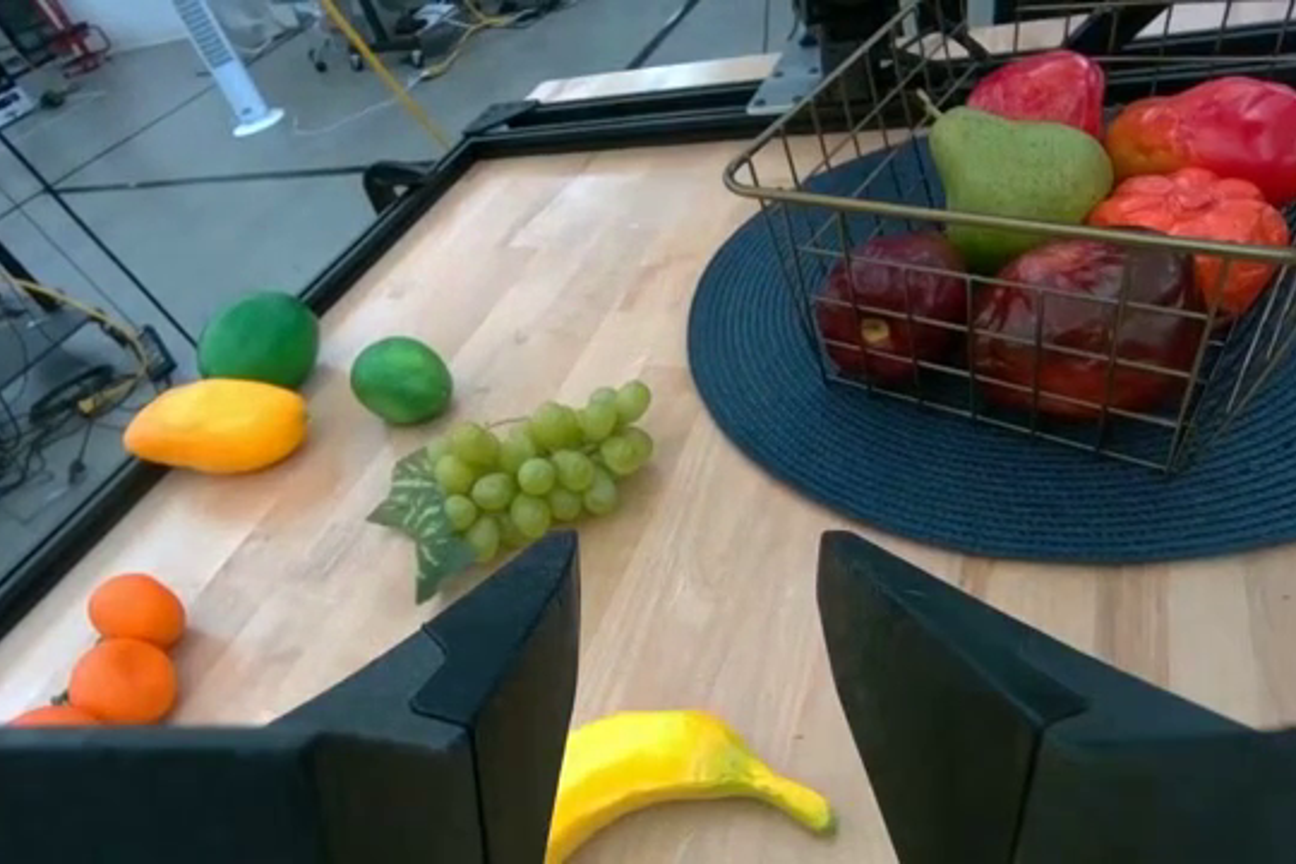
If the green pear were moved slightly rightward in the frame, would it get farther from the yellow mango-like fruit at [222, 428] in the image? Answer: Yes
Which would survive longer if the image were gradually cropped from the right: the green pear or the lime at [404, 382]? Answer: The lime
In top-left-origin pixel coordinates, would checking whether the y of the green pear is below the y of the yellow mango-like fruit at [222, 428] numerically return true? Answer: Yes
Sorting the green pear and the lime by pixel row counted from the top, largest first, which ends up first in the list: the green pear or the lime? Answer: The lime
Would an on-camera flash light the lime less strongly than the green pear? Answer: Yes
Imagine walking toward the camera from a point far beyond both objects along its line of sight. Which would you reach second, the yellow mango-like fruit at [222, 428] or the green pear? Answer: The green pear
